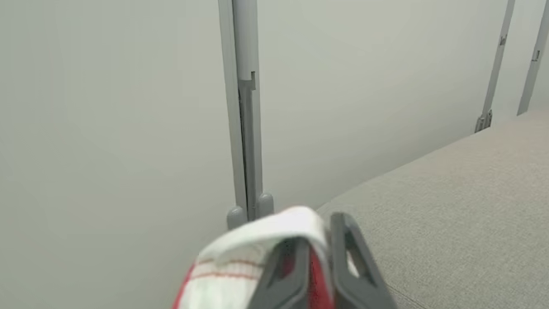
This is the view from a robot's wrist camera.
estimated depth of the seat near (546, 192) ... 56.9 cm.
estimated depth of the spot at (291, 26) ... 78.2 cm.
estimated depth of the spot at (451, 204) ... 55.9 cm.
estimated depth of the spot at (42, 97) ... 55.5 cm.
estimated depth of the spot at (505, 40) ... 136.5 cm.
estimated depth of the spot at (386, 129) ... 109.8 cm.
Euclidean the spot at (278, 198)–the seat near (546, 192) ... 53.5 cm.
